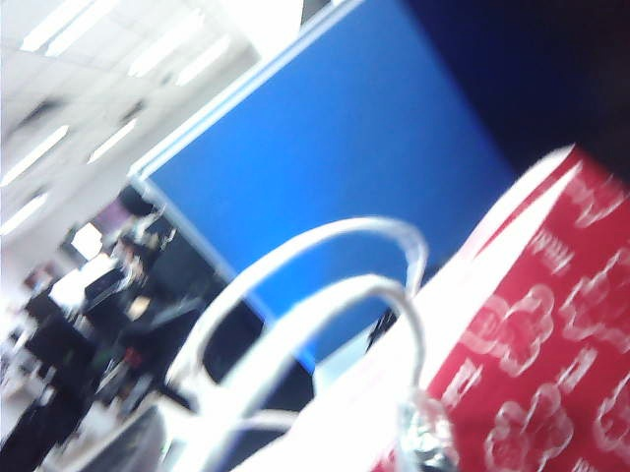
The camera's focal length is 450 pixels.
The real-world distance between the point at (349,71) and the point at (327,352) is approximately 48.2 centimetres.
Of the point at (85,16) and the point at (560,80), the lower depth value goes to the point at (560,80).
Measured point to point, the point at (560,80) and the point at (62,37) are 448.4 centimetres apart.
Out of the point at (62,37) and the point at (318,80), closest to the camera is the point at (318,80).
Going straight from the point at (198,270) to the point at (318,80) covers 104.4 centimetres.
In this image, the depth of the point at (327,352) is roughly 81.1 centimetres.
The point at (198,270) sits 156.9 centimetres from the camera.
